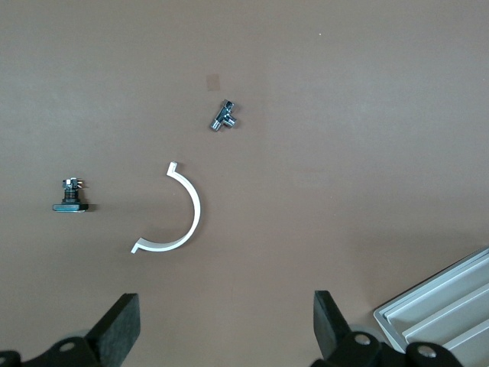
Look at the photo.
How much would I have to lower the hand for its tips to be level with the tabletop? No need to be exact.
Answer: 42 centimetres
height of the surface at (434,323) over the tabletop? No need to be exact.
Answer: 10 centimetres
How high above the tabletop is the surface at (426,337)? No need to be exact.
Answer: 11 centimetres
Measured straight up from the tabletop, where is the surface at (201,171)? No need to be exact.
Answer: 0 centimetres
